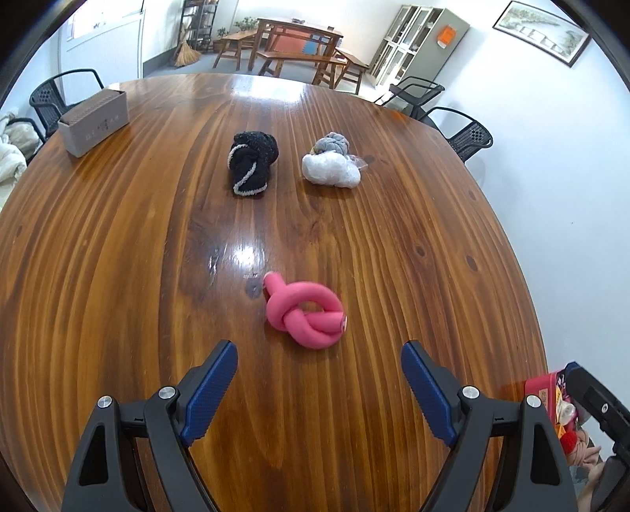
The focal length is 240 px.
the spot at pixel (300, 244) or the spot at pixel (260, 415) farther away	the spot at pixel (300, 244)
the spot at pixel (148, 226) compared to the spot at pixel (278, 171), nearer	the spot at pixel (148, 226)
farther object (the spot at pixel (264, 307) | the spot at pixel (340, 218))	the spot at pixel (340, 218)
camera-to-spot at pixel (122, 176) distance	7.7 inches
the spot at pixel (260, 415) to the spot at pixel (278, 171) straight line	10.0 inches
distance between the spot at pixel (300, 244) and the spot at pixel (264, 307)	2.9 inches
